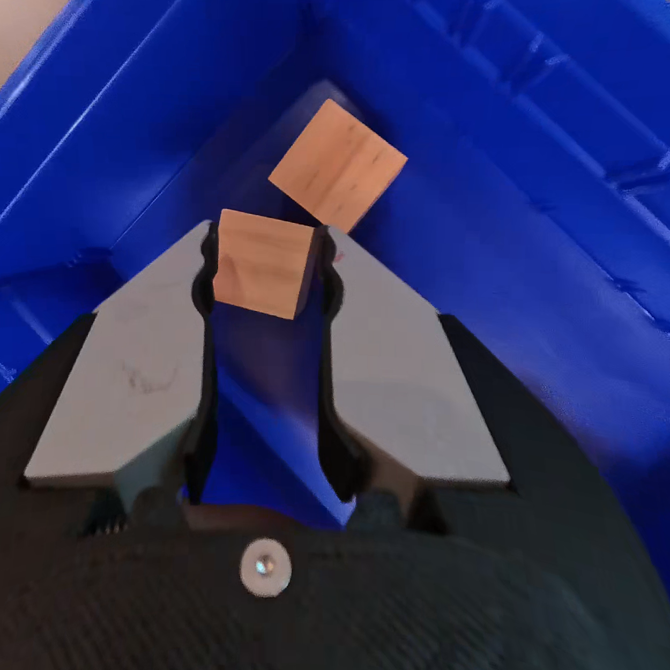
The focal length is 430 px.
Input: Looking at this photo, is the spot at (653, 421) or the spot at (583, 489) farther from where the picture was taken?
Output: The spot at (653, 421).
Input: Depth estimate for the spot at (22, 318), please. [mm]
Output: 165 mm.
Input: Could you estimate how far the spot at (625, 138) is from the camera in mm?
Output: 127 mm.
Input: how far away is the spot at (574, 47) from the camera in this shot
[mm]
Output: 112 mm.
